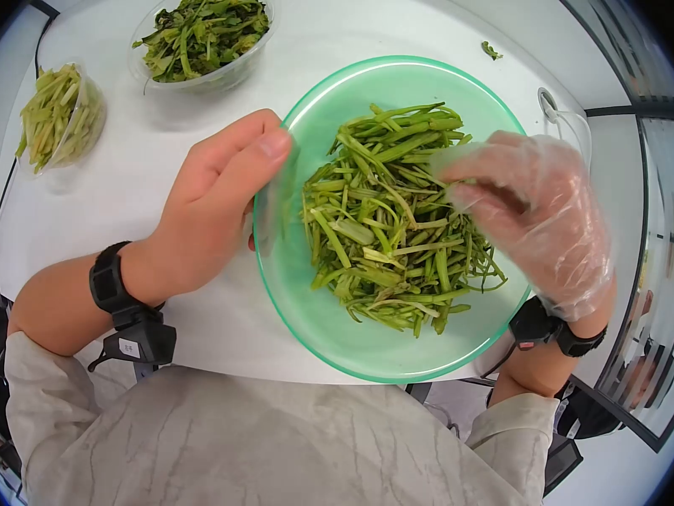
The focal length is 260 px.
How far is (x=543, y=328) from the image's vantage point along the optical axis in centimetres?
14.5

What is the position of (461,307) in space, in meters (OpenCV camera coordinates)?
(0.116, 0.049, 0.217)

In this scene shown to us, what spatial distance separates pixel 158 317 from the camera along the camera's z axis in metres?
0.163

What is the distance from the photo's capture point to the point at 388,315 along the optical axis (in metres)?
0.210

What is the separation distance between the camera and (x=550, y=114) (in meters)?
0.235

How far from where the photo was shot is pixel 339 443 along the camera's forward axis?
0.685ft

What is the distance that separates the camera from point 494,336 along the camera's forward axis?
0.195 meters

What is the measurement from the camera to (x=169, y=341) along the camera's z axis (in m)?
0.155

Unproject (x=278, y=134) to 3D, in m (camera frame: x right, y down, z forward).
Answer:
(-0.028, -0.059, 0.116)

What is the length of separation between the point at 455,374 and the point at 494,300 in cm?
14.7

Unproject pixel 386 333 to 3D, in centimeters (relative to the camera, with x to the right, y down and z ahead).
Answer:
(4.1, 6.6, 20.4)

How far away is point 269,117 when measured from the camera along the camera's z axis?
131 millimetres

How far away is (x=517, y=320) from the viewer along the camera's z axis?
0.517 feet
